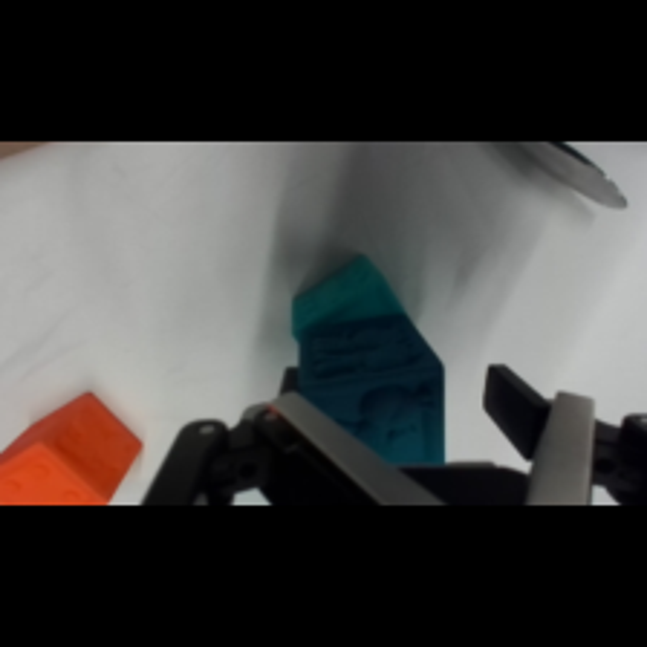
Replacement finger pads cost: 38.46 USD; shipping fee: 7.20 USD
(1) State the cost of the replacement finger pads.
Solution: 38.46 USD
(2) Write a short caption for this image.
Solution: Gripper near colored blocks
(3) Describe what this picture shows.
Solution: A robot gripper with dark and grey fingers is close to a dark teal-blue block on a white surface, with an orange-red block at the lower left and a grey metallic-looking object at the upper right.
(4) How much larger is the depth of the surface at (73, 258) than that of the surface at (376, 322)?
Solution: 3 centimeters farther.
(5) Determine whether the surface at (547, 194) is positioned farther from the camera than the cube at (362, 348).
Solution: yes
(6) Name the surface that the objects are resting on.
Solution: They are resting on a plain white surface.
